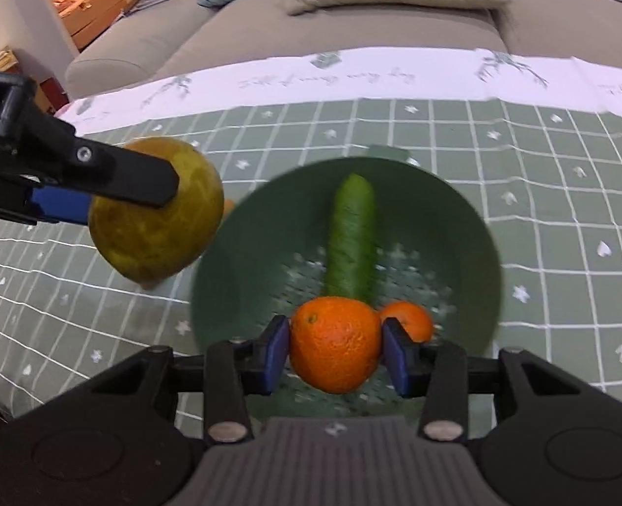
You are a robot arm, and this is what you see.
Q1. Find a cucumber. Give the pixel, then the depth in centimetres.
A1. (352, 241), 25.5 centimetres

